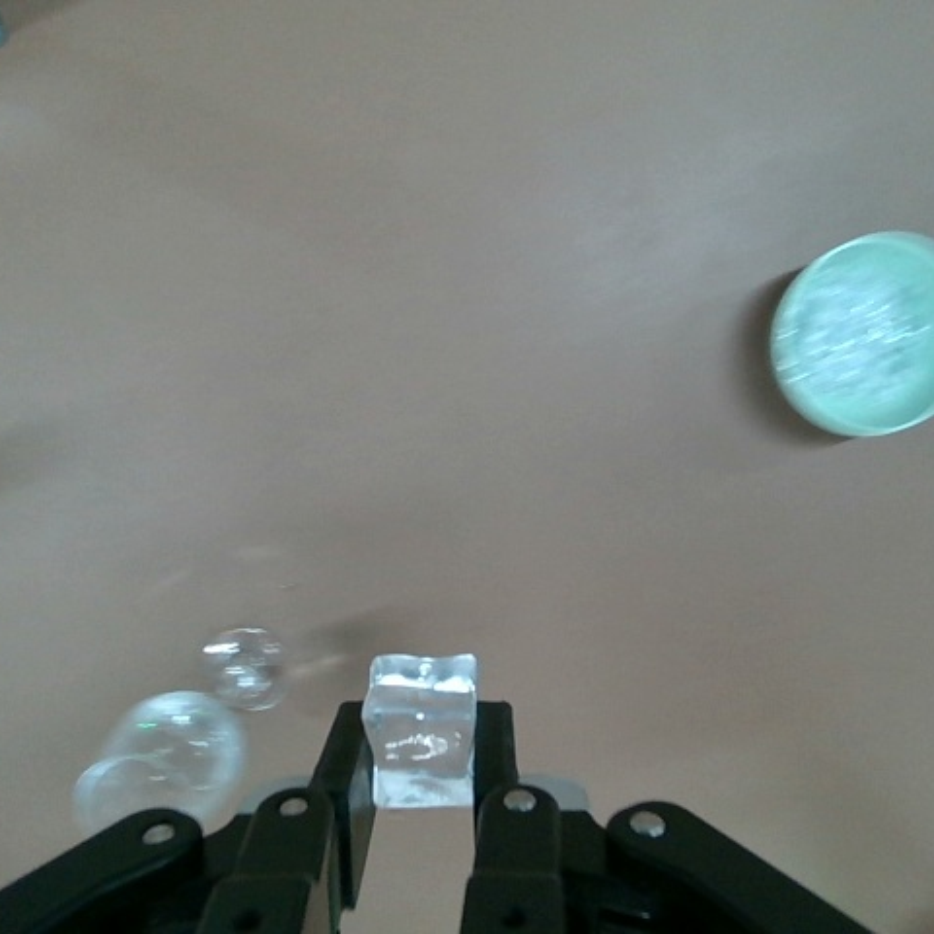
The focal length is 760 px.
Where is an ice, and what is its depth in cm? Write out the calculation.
Position in the image: (419, 715)
Edges: (366, 731), (473, 731)
Span in the image = 473 - 366 = 107 px
True span ≈ 2.1 cm
Depth = focal length · true span / span in the image = 760 · 2.1 / 107 = 14.9 cm
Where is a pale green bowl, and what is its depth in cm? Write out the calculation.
Position in the image: (878, 329)
Edges: (836, 250), (921, 420)
Span in the image = √((921 - 836)² + (420 - 250)²) = 190 px
True span ≈ 13.3 cm
Depth = focal length · true span / span in the image = 760 · 13.3 / 190 = 53.2 cm
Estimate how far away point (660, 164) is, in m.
0.547
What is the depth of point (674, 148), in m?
0.545
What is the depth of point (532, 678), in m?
0.601
